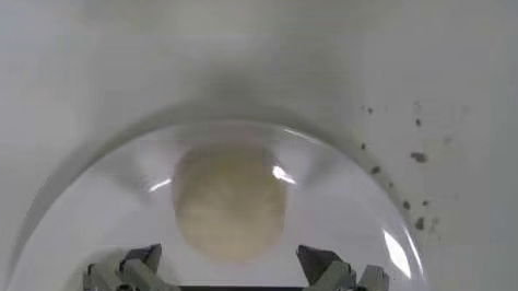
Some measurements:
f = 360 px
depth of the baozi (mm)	272
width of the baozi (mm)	86
